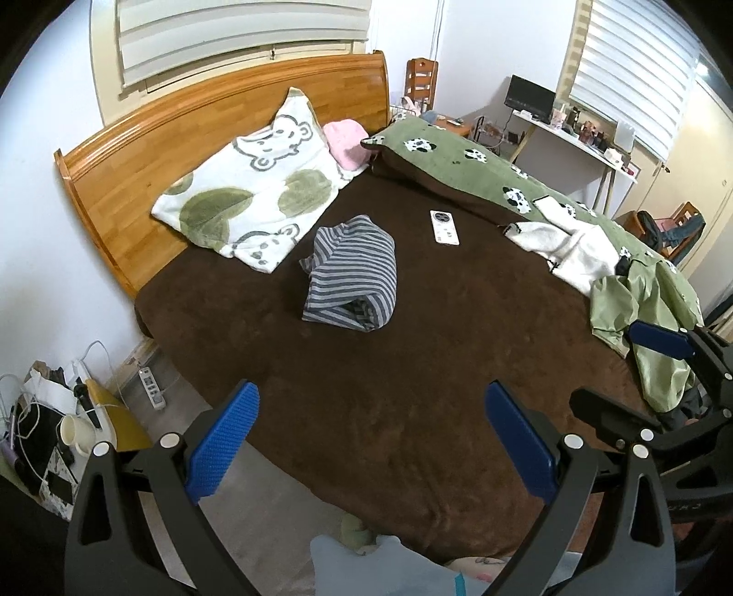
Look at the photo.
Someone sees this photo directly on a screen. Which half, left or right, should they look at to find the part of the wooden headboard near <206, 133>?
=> left
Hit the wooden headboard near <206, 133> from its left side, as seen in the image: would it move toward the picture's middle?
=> yes
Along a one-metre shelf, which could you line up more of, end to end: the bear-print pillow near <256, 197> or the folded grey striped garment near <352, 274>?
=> the folded grey striped garment
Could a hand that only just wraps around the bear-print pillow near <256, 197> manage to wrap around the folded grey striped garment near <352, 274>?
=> yes
